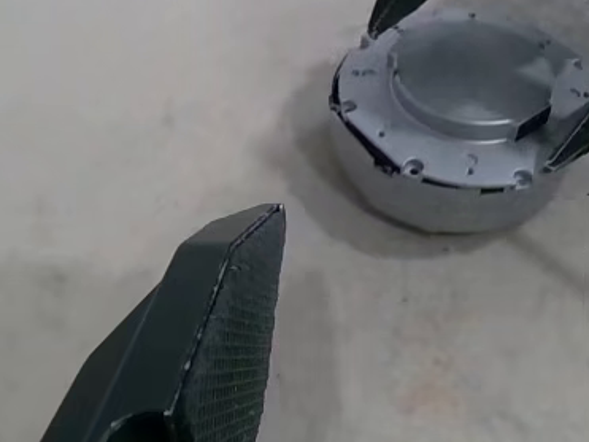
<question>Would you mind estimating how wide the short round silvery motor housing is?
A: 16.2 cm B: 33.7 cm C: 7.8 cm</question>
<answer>C</answer>
